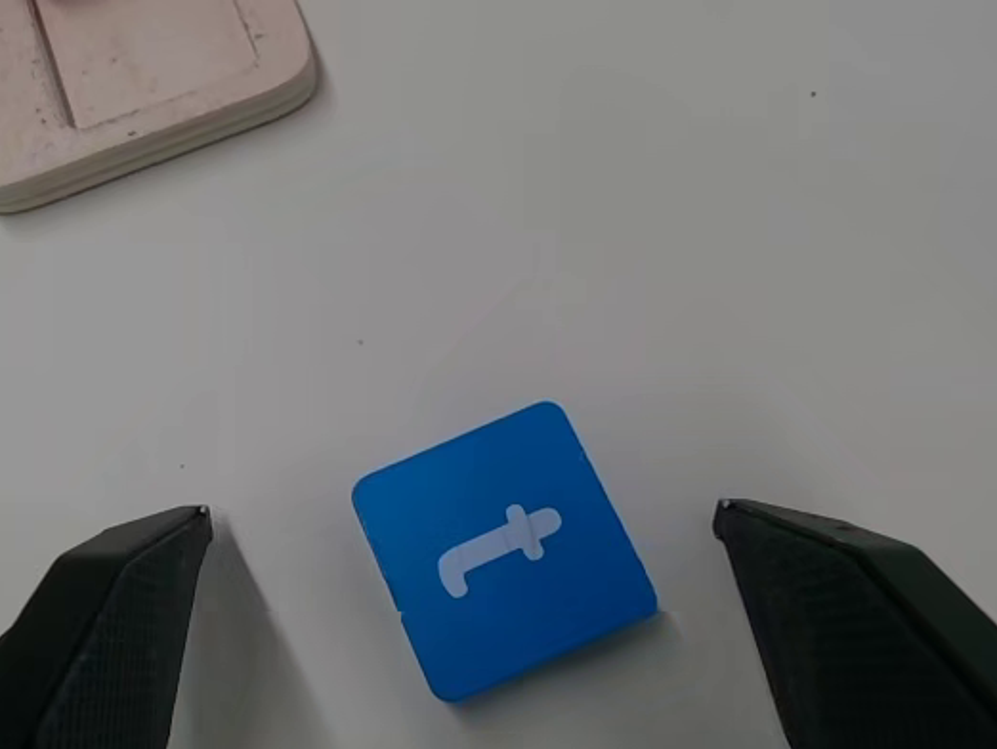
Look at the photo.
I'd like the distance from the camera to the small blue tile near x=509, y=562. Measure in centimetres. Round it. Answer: 10 centimetres from the camera.
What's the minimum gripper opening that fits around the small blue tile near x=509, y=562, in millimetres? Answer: Approximately 31 millimetres.
